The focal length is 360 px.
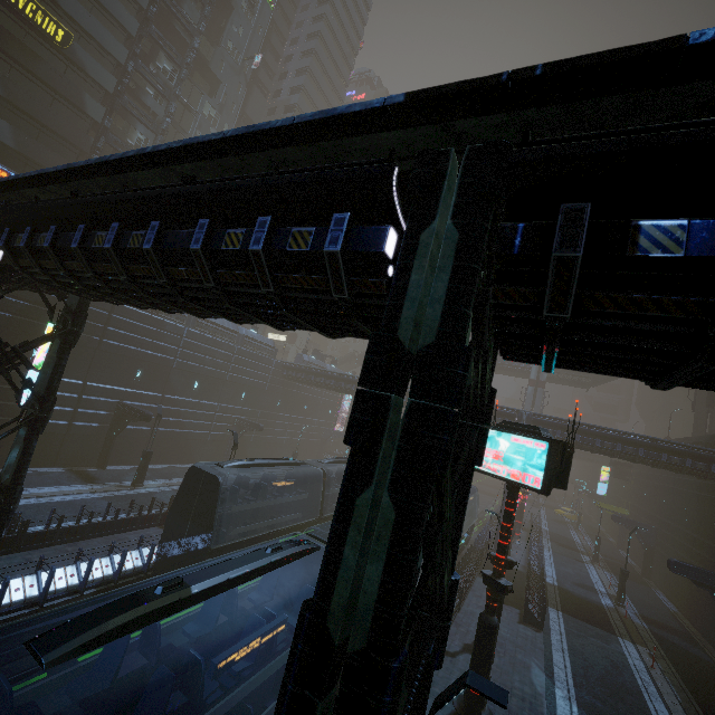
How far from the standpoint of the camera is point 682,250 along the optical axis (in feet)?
9.93

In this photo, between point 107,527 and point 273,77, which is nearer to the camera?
point 107,527

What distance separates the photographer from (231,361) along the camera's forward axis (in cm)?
3591

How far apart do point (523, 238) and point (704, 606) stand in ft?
116

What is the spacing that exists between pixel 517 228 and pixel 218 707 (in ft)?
27.7

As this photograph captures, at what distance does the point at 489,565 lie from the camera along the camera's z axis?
2673cm

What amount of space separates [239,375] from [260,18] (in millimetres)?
47897

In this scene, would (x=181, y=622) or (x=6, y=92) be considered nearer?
(x=181, y=622)

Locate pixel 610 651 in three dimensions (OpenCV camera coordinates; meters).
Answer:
(13.07, 15.21, 18.47)

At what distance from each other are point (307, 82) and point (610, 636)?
216 ft

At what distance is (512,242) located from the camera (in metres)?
3.68

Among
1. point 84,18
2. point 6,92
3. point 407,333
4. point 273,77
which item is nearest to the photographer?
point 407,333

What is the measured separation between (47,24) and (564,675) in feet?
171

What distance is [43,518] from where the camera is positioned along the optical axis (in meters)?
17.2

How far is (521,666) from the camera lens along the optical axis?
50.1ft

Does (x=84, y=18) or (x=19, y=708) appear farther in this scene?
(x=84, y=18)

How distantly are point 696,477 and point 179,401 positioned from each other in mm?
41329

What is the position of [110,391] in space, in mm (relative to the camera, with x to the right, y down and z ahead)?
(-18192, 2505, 26281)

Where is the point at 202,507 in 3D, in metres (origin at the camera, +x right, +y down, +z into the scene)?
(-6.21, 6.04, 14.36)

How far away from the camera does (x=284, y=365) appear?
4228 cm

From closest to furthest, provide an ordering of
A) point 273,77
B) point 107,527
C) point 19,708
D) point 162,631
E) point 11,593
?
point 19,708, point 162,631, point 11,593, point 107,527, point 273,77

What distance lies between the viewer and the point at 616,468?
46.3 metres

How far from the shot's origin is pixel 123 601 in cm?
545
